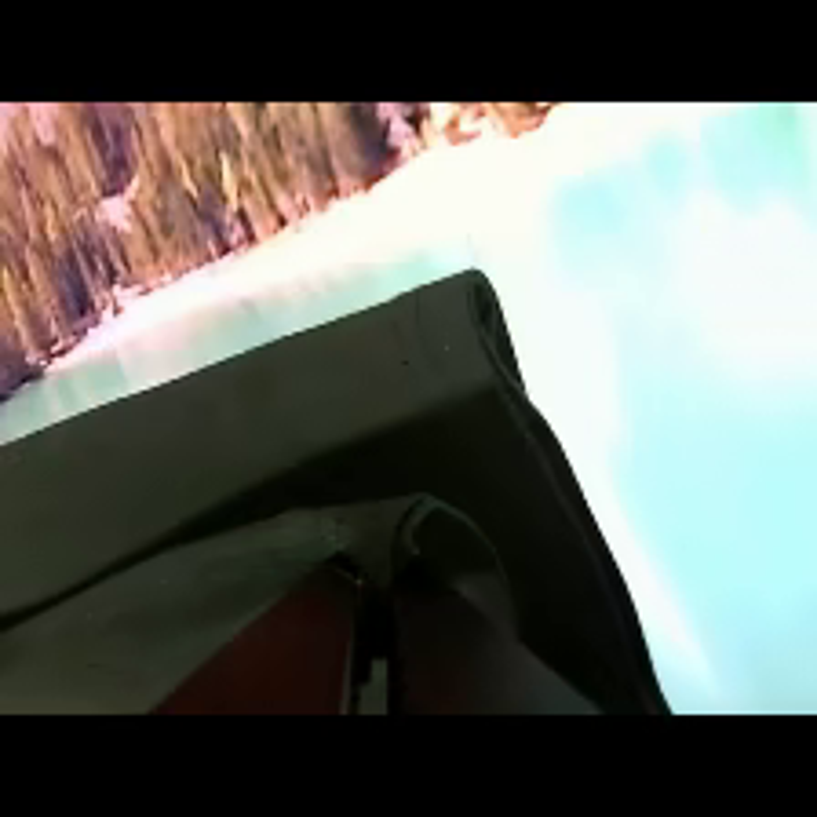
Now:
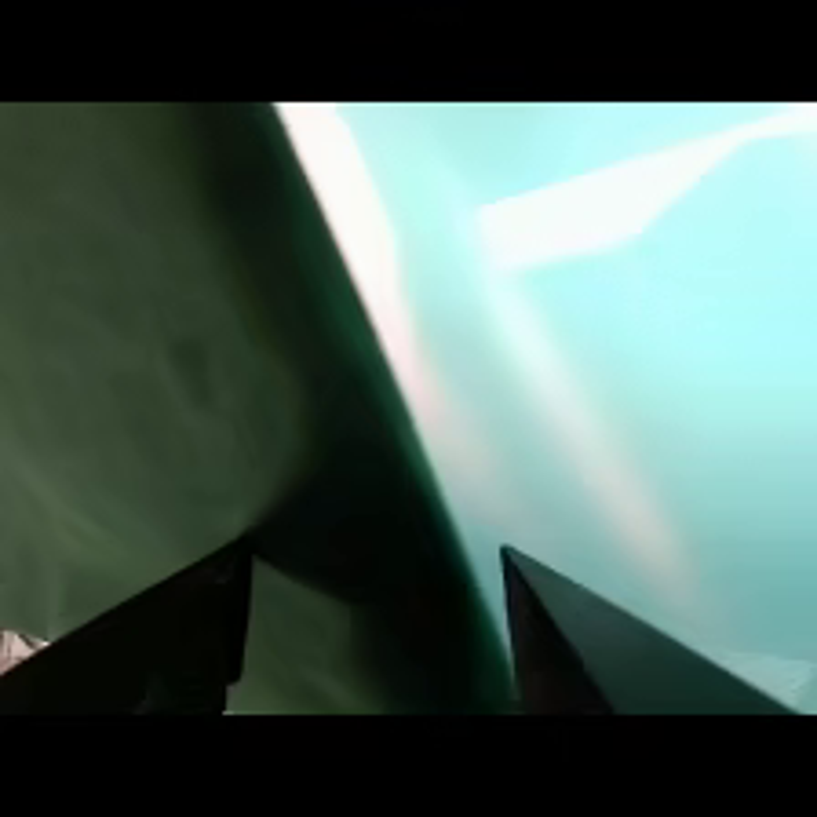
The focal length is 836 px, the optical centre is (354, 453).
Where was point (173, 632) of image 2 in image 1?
on the gripper
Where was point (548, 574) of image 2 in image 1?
on the gripper
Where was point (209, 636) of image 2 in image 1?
on the gripper
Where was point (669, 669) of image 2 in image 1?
on the gripper
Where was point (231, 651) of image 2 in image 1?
on the gripper
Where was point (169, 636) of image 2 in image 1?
on the gripper
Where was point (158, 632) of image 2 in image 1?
on the gripper
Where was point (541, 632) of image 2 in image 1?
on the gripper
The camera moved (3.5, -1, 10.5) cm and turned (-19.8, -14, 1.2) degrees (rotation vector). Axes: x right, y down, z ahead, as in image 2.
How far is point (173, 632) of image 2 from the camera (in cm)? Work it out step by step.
Same point in image 1: it moves with the camera, so can't triangulate
Estimated depth: about 12.2 cm
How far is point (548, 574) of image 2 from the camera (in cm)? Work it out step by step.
Same point in image 1: it moves with the camera, so can't triangulate
Estimated depth: about 14.8 cm
